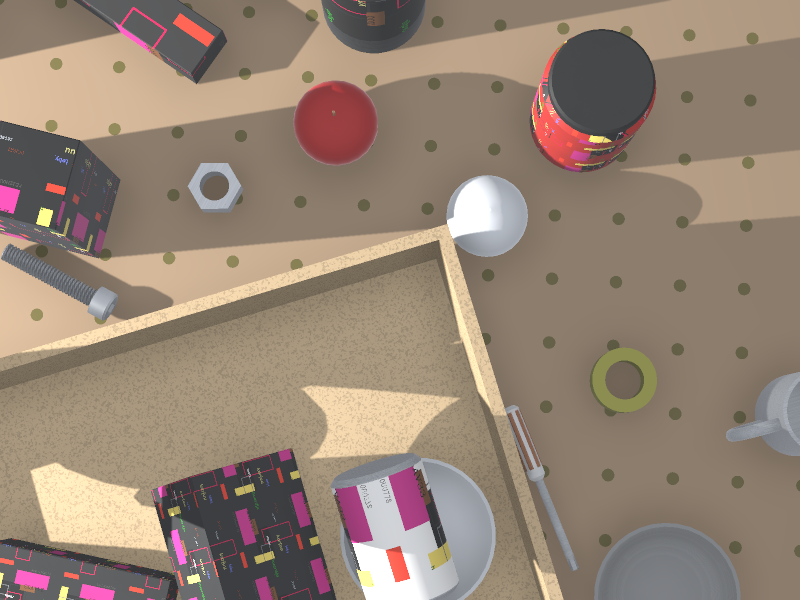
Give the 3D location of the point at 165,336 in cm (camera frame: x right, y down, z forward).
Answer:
(-19.2, 3.0, 131.4)

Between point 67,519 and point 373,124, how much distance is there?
411 mm

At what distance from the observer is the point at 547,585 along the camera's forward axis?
1203mm

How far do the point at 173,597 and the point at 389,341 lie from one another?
272 mm

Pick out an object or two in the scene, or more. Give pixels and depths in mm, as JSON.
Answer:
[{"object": "nut", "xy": [206, 174], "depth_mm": 1338}, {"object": "ball", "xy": [487, 215], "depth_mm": 1285}]

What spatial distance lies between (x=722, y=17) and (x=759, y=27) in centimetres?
3.2

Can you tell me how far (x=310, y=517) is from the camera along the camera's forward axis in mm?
1276

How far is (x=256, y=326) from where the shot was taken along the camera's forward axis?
1340 millimetres

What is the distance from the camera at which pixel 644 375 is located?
1.319m

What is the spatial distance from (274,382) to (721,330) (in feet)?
1.231

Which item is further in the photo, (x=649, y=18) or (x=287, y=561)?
(x=649, y=18)

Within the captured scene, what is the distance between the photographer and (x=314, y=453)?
1.329m

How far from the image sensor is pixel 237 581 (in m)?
1.220

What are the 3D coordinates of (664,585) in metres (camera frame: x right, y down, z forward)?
(0.217, 0.234, 1.317)

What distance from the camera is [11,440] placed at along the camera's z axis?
133.1 centimetres

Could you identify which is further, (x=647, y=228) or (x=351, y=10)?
(x=647, y=228)

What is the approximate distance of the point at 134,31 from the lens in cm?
133.1
